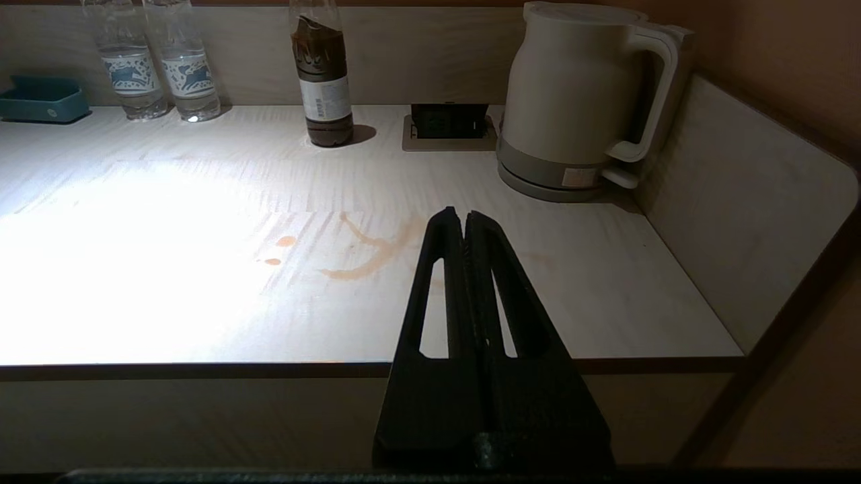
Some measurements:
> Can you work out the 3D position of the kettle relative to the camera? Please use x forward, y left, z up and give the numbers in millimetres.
(459, -138, 101)
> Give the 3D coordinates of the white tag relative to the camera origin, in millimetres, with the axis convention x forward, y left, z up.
(560, 138, 189)
